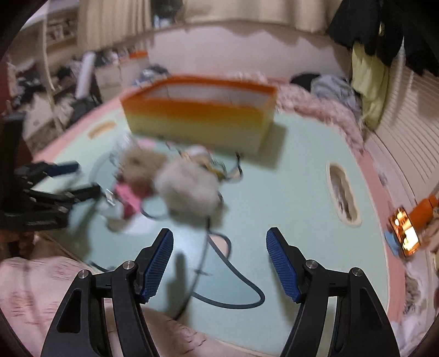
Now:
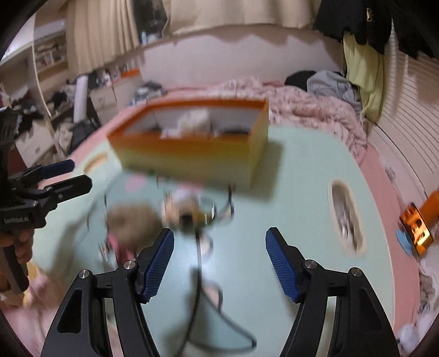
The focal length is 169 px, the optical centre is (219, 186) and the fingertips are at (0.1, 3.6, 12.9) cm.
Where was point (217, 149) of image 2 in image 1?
[230, 118]
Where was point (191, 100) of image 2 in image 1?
[205, 78]
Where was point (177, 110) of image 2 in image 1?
[190, 86]
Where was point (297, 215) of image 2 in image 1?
[299, 185]
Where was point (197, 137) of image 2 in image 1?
[211, 106]
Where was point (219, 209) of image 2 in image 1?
[229, 170]
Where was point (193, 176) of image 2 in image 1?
[203, 143]
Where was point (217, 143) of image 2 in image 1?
[231, 111]
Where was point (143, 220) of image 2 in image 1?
[157, 168]
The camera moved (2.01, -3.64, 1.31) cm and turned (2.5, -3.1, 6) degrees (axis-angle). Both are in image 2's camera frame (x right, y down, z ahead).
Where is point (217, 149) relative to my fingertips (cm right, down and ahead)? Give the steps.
Match in image 1: (230, 118)
Lens distortion: too large to triangulate
Estimated depth ≈ 17.1 cm
Right of the camera = (x − centre x) × depth / focal length = (217 − 219) × 17.1 / 169 = -0.2 cm
Down from the camera = (y − centre y) × depth / focal length = (149 − 186) × 17.1 / 169 = -3.7 cm
From the fingertips = (right, down, depth) − fingertips = (-0.2, -3.7, 17.1) − (0.1, 3.6, 12.9) = (-0.3, -7.3, 4.2) cm
Would the fingertips close on that exact spot? no
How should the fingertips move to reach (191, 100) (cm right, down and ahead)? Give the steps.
Match in image 1: (205, 78)
Lens distortion: large, but it has little effect on this depth
With the camera's turn undone = (205, 78) rotated by (-2.5, 3.1, -6) degrees = (204, 90)
Disparity in x = 204 − 191 = 13 px
Pixels from centre = 204 − 219 = -15 px
Depth = (focal length × move right − pixels from centre × move ahead) / disparity = (169 × 2.01 − (-15) × 1.31) / 13 = (339.69 − (-19.65)) / 13 = 359.34 / 13 = 27.6 cm
Right of the camera ≈ -5.1 cm
Down from the camera ≈ -15.4 cm
From the fingertips = (right, down, depth) − fingertips = (-5.1, -15.4, 27.6) − (0.1, 3.6, 12.9) = (-5.2, -19.0, 14.7) cm
Would the fingertips close on that exact spot? no
